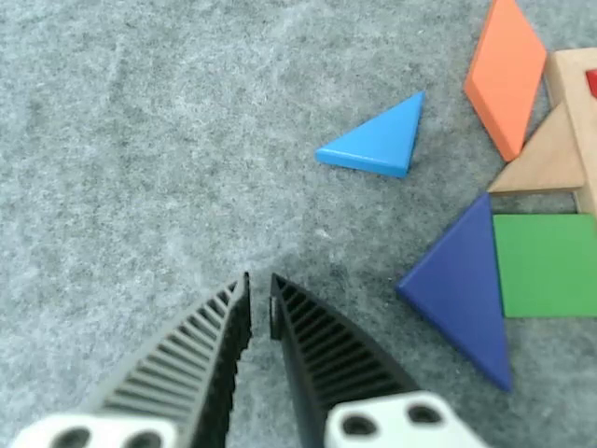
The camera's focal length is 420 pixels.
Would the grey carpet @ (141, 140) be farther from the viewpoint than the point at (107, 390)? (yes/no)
yes
